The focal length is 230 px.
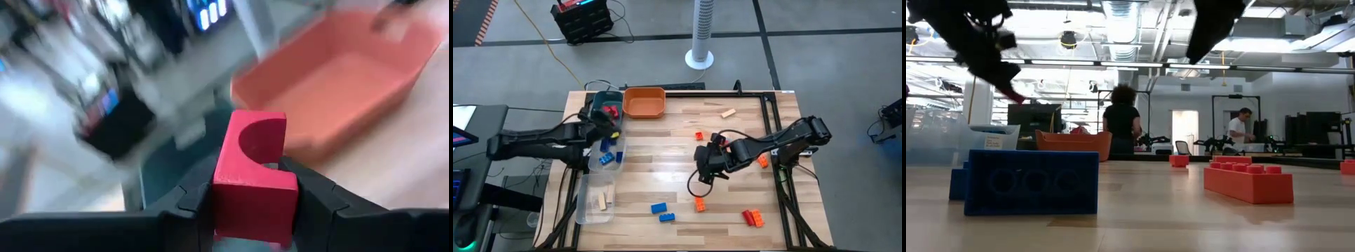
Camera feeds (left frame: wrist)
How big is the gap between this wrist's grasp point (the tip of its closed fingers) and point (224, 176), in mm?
29

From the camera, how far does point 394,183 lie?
0.747ft

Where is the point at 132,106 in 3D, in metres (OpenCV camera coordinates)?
(-0.764, -0.180, 1.848)

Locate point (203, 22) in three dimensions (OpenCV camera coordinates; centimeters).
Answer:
(-25.0, -116.4, 247.9)

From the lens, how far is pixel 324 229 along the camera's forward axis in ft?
0.212

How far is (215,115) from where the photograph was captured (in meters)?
0.301

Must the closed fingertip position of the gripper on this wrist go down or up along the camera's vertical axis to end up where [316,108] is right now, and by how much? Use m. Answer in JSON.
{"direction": "up", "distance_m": 0.047}

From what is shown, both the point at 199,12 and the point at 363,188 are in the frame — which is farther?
the point at 199,12

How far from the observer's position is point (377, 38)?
28.6cm

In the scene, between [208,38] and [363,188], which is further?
[208,38]

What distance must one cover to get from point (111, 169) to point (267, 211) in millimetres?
2021

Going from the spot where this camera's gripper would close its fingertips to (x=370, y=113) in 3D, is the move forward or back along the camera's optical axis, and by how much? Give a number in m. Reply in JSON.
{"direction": "forward", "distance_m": 0.133}

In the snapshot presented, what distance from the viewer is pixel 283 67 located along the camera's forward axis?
33.0cm

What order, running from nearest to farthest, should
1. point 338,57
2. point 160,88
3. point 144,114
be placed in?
point 338,57 < point 144,114 < point 160,88

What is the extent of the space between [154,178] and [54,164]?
2.654 meters

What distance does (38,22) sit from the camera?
2352 mm

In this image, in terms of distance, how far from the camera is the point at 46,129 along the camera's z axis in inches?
116.13

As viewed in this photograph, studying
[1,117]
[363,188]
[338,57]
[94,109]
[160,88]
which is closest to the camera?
[363,188]

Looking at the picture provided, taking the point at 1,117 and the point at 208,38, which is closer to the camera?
the point at 208,38

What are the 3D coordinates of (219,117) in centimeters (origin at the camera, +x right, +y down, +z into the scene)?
(-1.0, -1.4, 30.4)

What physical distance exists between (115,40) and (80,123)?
1.422m

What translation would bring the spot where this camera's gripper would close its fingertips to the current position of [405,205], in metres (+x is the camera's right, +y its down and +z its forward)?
(0.160, 0.055, 0.104)

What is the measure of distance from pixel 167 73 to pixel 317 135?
2323mm

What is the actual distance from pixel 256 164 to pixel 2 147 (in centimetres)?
405.6

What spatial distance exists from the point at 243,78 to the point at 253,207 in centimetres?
25.3

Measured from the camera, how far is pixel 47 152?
2540mm

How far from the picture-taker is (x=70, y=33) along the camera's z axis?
2502 millimetres
